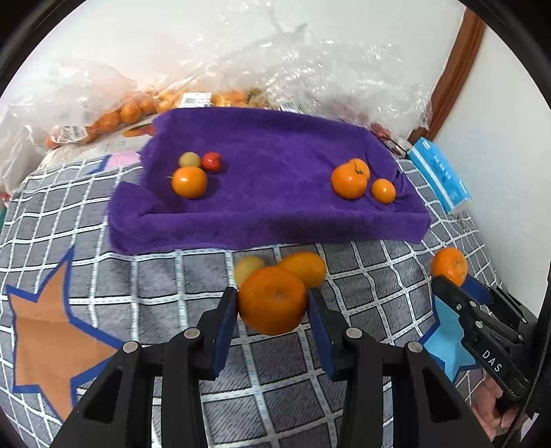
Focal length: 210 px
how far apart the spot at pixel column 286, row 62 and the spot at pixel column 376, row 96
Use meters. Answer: about 0.165 m
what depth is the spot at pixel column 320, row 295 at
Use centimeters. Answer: about 10.8 cm
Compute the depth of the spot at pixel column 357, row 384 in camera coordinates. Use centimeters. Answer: about 5.0 cm
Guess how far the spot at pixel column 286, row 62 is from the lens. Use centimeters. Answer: about 26.9 cm
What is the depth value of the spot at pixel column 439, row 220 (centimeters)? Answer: about 26.8 cm
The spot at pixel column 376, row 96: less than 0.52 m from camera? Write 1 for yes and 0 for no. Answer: 1
